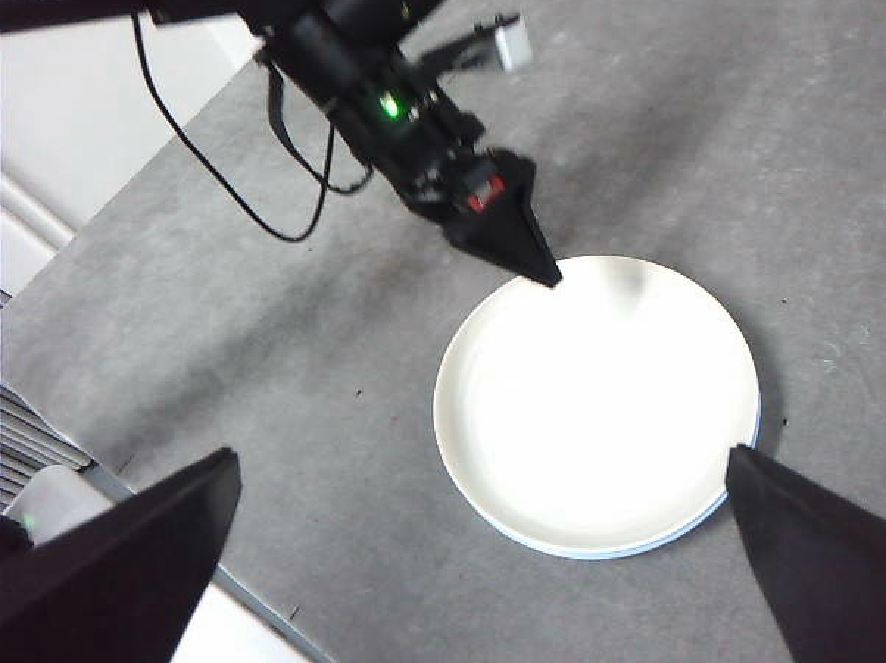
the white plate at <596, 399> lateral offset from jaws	right by 0.075 m
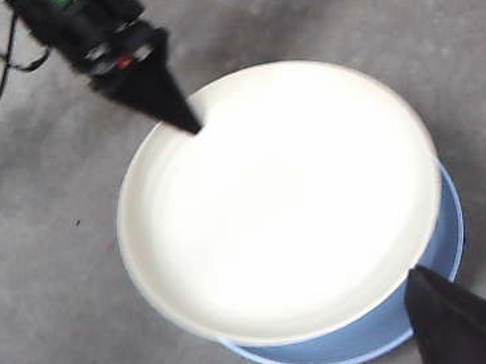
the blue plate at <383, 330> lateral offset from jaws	right by 0.119 m
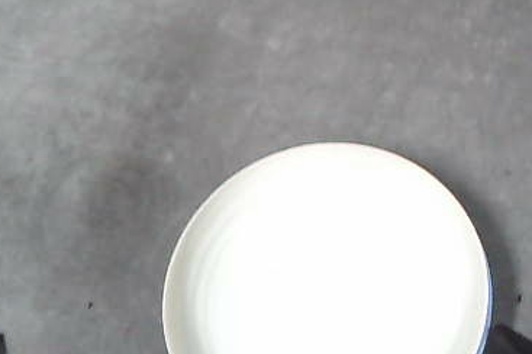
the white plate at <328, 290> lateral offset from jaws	right by 0.054 m
